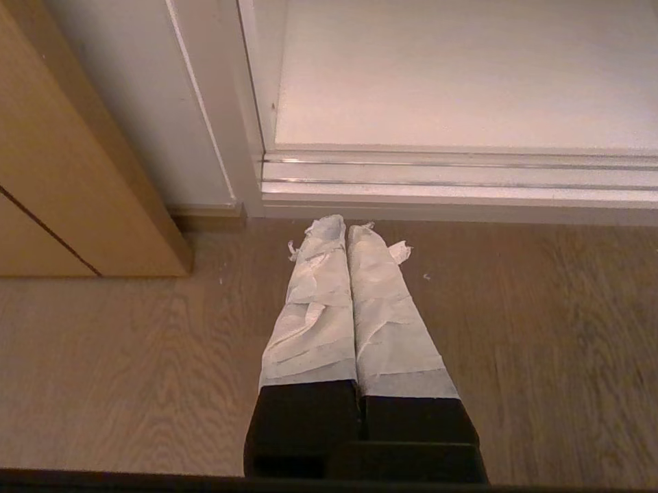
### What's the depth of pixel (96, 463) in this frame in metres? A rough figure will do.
0.62 metres

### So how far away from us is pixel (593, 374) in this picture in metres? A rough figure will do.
0.70 metres

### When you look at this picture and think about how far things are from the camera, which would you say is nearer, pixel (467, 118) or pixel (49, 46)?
Pixel (49, 46)

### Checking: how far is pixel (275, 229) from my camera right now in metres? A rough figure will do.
0.80 metres

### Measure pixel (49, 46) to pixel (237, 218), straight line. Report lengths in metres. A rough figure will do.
0.44 metres

